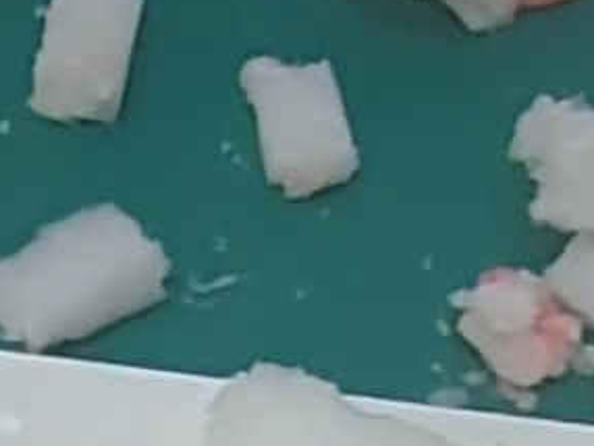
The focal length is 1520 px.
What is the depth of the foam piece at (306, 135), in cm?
51.2
